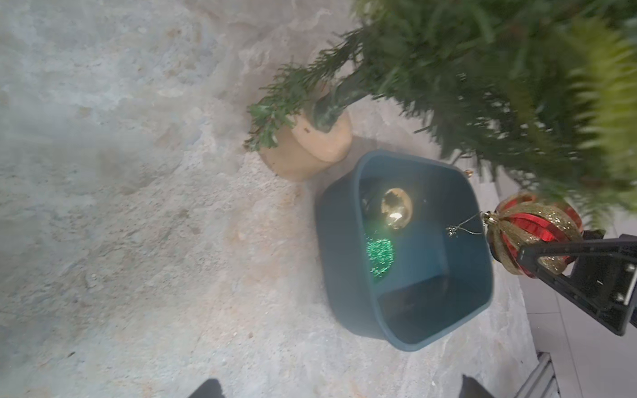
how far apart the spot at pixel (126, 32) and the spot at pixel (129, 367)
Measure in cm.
20.1 centimetres
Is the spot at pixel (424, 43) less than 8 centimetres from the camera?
No
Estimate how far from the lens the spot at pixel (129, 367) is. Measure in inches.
6.9 inches
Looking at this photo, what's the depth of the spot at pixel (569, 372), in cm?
57.1 centimetres
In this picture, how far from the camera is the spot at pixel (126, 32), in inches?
8.8 inches
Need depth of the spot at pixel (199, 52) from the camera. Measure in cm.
25.3 centimetres
